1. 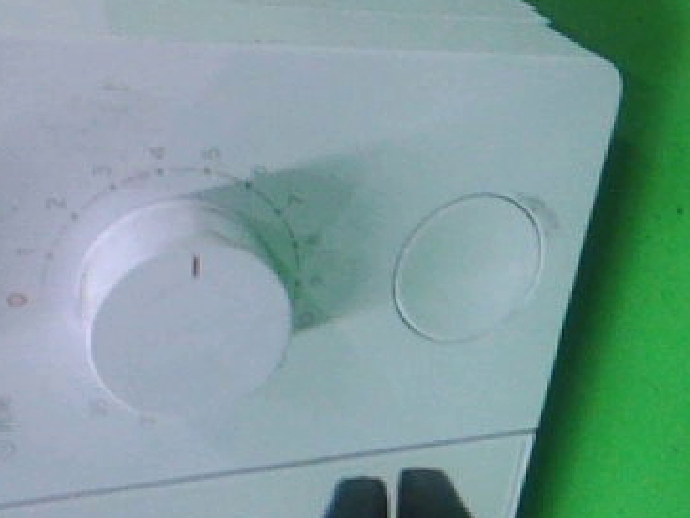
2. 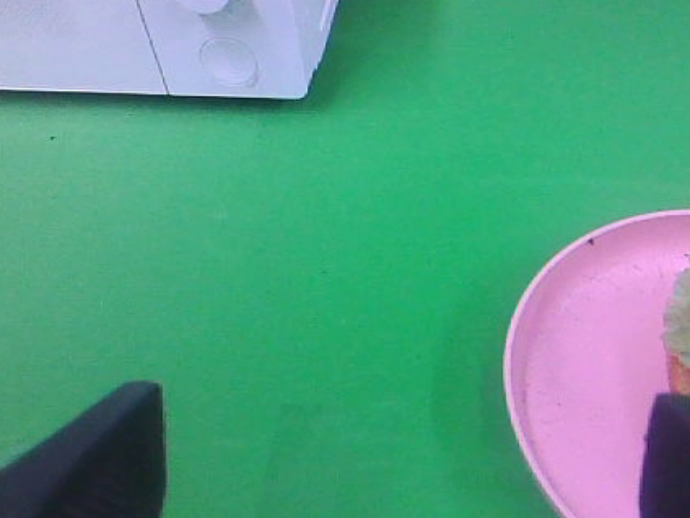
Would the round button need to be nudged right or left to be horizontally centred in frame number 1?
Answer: left
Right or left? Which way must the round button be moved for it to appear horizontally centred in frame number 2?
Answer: right
